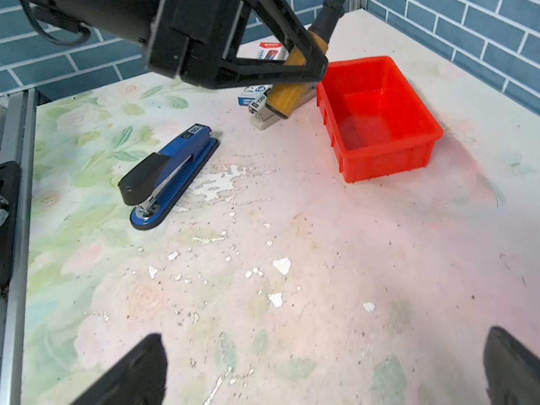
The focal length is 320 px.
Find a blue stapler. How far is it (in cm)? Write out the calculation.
Location: (155, 182)
Edges: (133, 208), (210, 131)
Apparent size = √((210 - 133)² + (208 - 131)²) = 109 px
Physical size ≈ 14.3 cm
Distance = focal length × physical size / apparent size = 320 × 14.3 / 109 = 42.0 cm
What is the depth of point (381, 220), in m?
0.390
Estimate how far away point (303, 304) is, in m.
0.325
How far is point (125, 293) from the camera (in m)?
0.338
